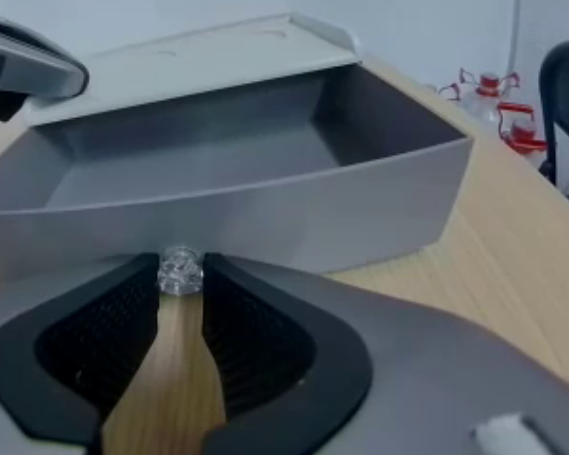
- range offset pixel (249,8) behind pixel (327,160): 44.8cm.
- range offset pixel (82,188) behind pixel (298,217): 5.6cm.
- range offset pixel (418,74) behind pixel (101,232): 79.3cm.
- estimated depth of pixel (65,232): 10.3cm.
